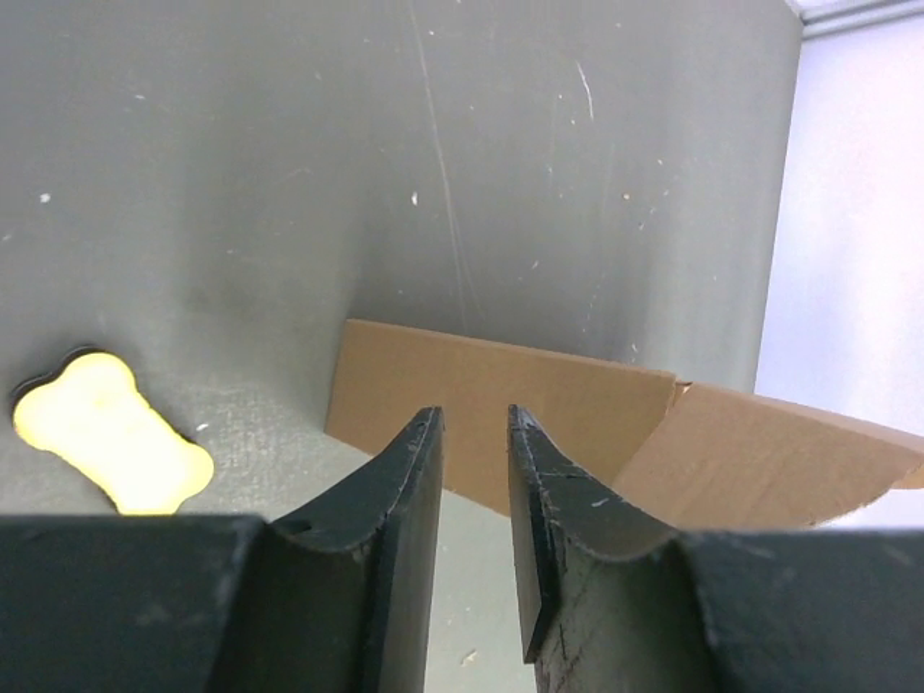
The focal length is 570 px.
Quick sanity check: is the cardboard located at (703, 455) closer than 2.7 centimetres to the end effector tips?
nope
